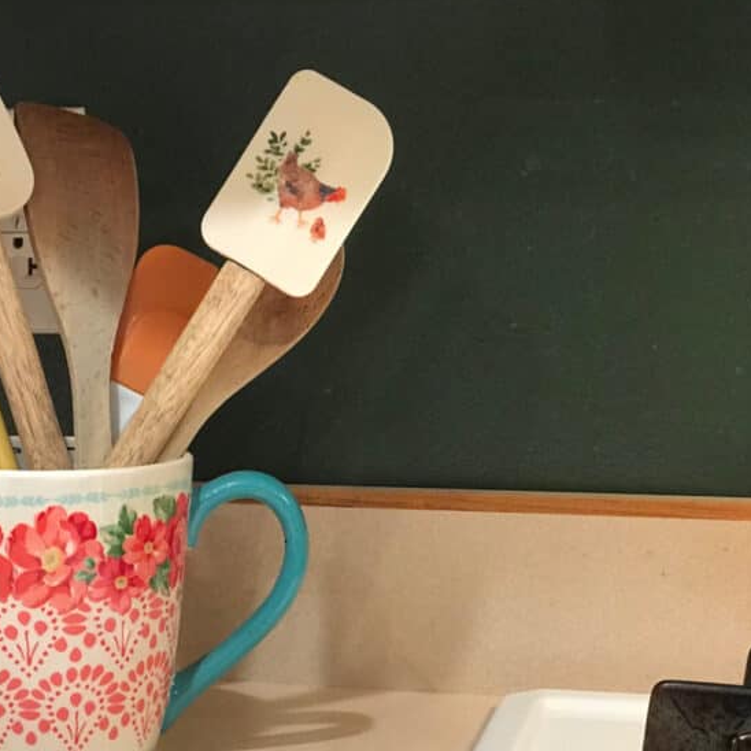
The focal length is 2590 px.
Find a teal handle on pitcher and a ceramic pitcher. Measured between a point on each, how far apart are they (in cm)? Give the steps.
Teal handle on pitcher: pixel (273, 599), depth ≈ 119.1 cm
Ceramic pitcher: pixel (60, 603), depth ≈ 112.7 cm
Difference in the image plane ≈ 9.8 cm
Depth difference = 119.1 − 112.7 = 6.4 cm
Total distance = √(difference in the image plane² + depth difference²) = √(9.8² + 6.4²) = 11.7 cm
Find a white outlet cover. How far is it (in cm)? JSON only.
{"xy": [22, 273], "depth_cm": 132.5}
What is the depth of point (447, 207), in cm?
129.2
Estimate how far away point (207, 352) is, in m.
1.151
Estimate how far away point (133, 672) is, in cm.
114.7
